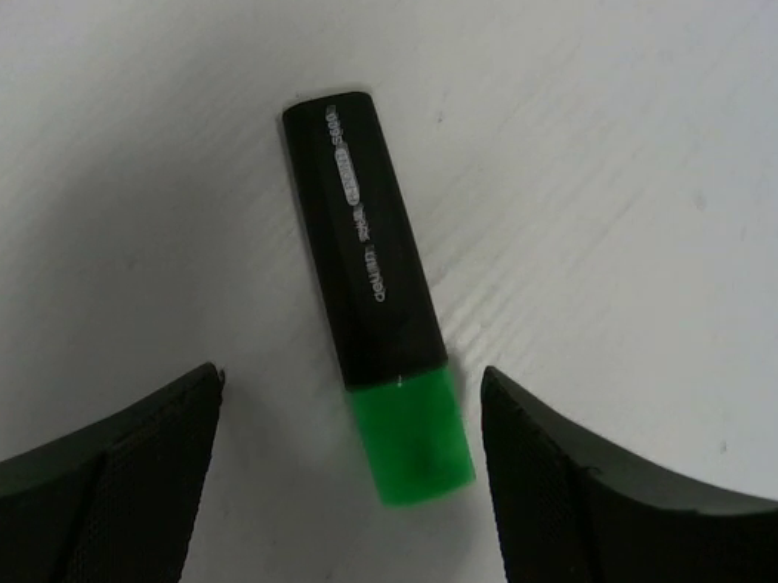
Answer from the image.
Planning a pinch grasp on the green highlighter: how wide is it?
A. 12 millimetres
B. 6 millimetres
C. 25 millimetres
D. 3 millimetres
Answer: C. 25 millimetres
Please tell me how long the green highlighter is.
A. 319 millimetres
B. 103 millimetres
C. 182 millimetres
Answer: B. 103 millimetres
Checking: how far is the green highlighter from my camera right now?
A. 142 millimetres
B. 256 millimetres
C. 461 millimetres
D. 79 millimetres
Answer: A. 142 millimetres
